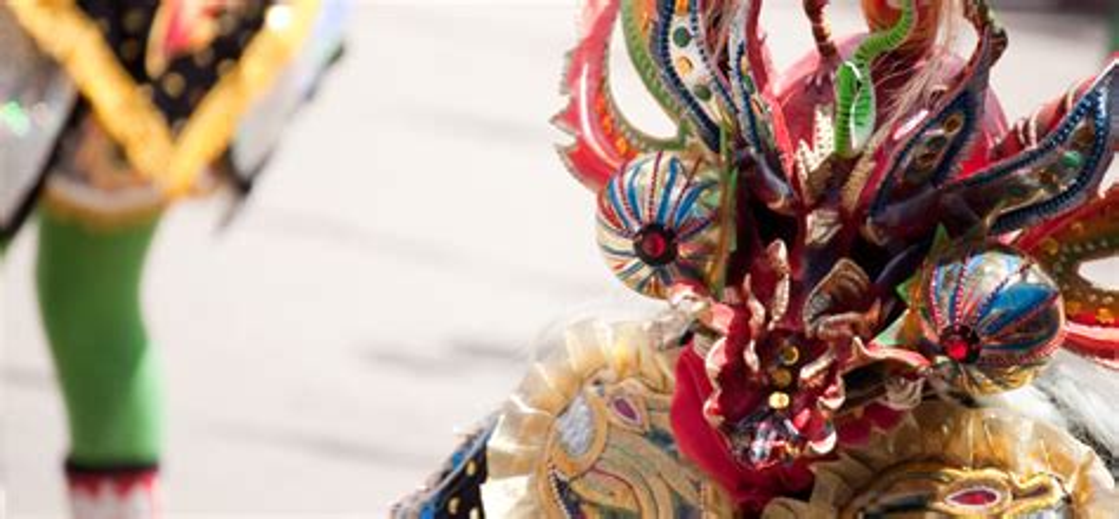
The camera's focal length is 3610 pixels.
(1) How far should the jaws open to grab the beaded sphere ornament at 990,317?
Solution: about 11.6 centimetres
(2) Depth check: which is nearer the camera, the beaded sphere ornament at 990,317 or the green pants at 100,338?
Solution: the beaded sphere ornament
